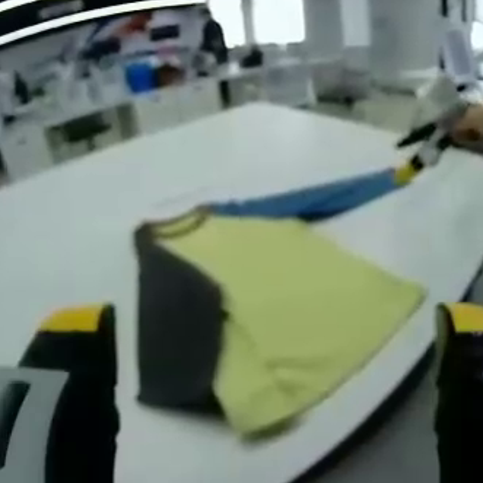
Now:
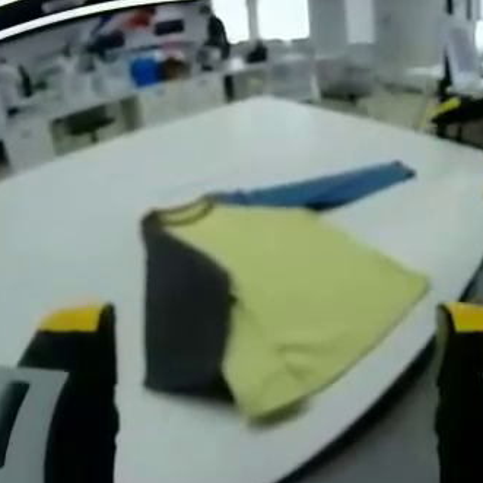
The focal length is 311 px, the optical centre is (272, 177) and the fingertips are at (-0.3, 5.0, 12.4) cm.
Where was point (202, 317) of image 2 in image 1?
[193, 333]
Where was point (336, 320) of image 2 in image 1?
[328, 334]
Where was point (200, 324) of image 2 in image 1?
[192, 339]
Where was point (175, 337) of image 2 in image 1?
[167, 352]
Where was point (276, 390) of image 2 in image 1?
[268, 406]
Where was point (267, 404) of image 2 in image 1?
[259, 420]
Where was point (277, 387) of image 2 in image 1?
[269, 403]
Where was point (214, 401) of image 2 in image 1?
[206, 417]
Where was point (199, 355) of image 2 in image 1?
[190, 371]
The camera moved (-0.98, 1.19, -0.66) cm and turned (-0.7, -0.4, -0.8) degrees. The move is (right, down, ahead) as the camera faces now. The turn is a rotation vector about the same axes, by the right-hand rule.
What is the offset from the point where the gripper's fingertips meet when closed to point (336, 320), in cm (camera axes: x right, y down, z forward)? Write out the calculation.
In image 1: (328, 334)
Lens distortion: too large to triangulate
Depth by eye: about 34.3 cm
Right of the camera: about 7.7 cm
Down from the camera: about 17.3 cm
Offset = (right, down, depth) - fingertips = (7.7, 17.3, 34.3) - (-0.3, 5.0, 12.4) = (8.0, 12.3, 21.9) cm
Would the fingertips close on that exact spot? no
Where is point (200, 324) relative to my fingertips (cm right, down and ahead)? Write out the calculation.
In image 1: (192, 339)
Lens distortion: too large to triangulate
Depth by eye: about 33.6 cm
Right of the camera: about -8.7 cm
Down from the camera: about 17.6 cm
Offset = (right, down, depth) - fingertips = (-8.7, 17.6, 33.6) - (-0.3, 5.0, 12.4) = (-8.4, 12.6, 21.2) cm
Would the fingertips close on that exact spot? no
